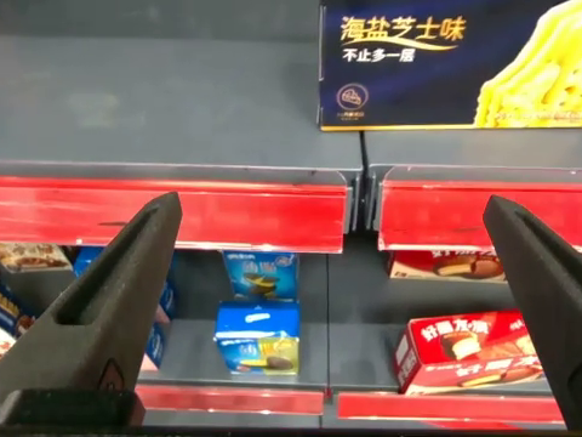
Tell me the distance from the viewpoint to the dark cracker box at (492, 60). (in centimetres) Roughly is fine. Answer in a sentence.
The camera depth at the dark cracker box at (492, 60) is 19 centimeters.
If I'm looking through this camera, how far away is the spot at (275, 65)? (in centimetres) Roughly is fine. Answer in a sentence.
The spot at (275, 65) has a depth from the camera of 28 centimeters.
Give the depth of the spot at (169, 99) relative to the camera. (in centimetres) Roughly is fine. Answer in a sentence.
The range from the camera to the spot at (169, 99) is 26 centimeters.
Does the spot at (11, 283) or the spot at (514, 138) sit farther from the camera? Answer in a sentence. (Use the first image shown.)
Of the spot at (11, 283) and the spot at (514, 138), the camera is farther from the spot at (11, 283).
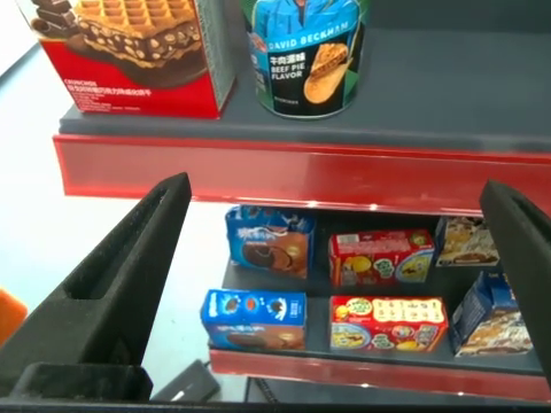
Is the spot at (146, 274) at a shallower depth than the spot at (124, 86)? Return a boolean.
True
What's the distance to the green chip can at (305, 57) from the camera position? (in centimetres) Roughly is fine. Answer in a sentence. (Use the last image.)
The estimated depth of the green chip can at (305, 57) from the camera is 20 centimeters.
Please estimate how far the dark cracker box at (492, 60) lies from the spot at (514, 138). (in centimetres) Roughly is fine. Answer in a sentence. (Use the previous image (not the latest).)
The estimated distance from the spot at (514, 138) to the dark cracker box at (492, 60) is 5 centimeters.
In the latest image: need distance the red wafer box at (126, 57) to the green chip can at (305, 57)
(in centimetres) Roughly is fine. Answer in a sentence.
Measured in 3D, the distance from the red wafer box at (126, 57) to the green chip can at (305, 57) is 10 centimeters.
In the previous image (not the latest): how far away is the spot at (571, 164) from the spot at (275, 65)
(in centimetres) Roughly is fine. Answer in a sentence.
Between the spot at (275, 65) and the spot at (571, 164), the distance is 20 centimeters.
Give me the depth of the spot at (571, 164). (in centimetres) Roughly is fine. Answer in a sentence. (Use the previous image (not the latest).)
In camera coordinates, the spot at (571, 164) has a depth of 21 centimeters.
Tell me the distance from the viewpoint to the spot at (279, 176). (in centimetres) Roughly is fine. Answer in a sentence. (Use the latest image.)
The spot at (279, 176) appears at a camera distance of 22 centimeters.
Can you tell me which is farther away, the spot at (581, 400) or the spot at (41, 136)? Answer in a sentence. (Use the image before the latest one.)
Comparing how far the spot at (581, 400) and the spot at (41, 136) are from the camera, the farther is the spot at (41, 136).
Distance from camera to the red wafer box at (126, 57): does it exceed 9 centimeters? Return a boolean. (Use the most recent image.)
True
